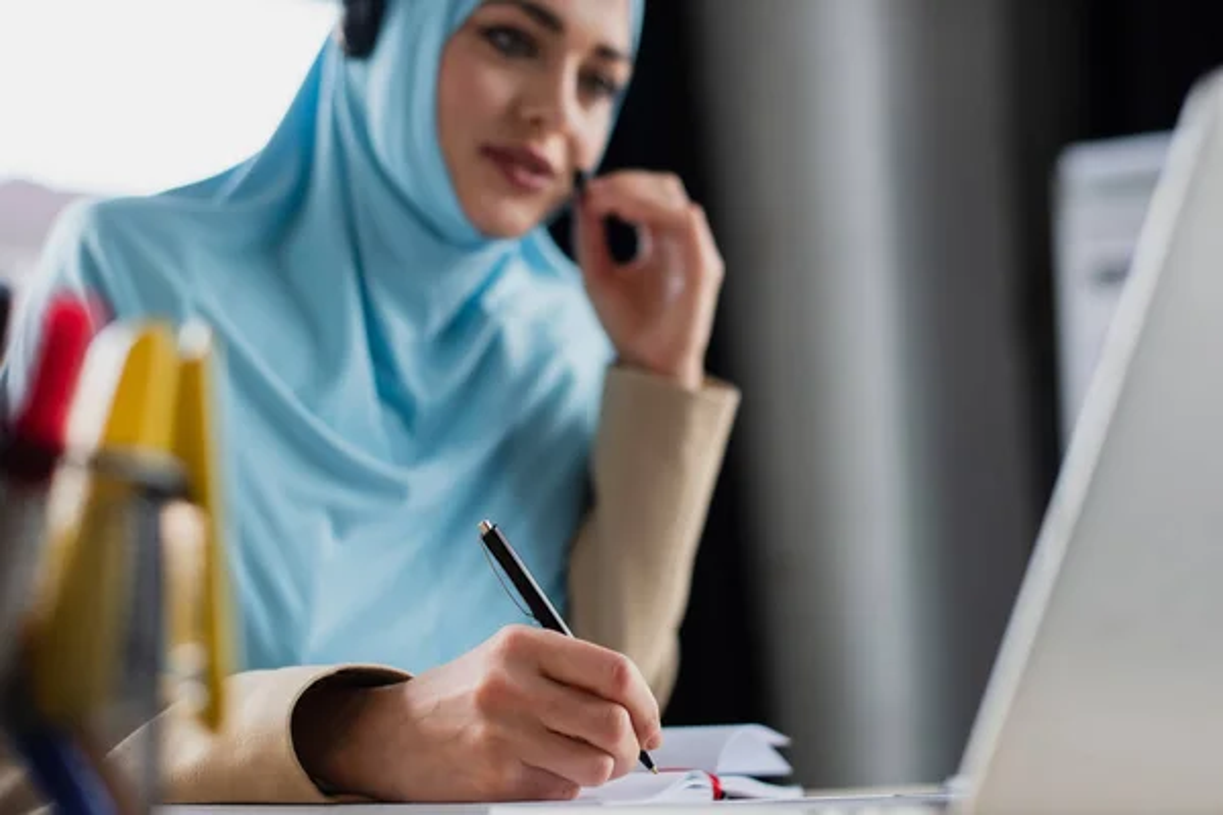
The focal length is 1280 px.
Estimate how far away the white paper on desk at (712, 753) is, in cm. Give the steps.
Edge pixels: (650, 752), (780, 752)
Physical size ≈ 9.4 cm
Size in pixels = 780 - 650 = 130 px
Depth = focal length * physical size / size in pixels = 1280 * 9.4 / 130 = 92.6 cm
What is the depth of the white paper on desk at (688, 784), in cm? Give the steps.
Edge pixels: (580, 791), (800, 787)
Physical size ≈ 12.9 cm
Size in pixels = sqrt((800 - 580)^2 + (791 - 787)^2) = 220 px
Depth = focal length * physical size / size in pixels = 1280 * 12.9 / 220 = 75.1 cm
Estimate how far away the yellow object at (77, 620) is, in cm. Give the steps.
Edge pixels: (205, 326), (202, 726)
Physical size ≈ 11.5 cm
Size in pixels = sqrt((205 - 202)^2 + (726 - 326)^2) = 400 px
Depth = focal length * physical size / size in pixels = 1280 * 11.5 / 400 = 36.8 cm
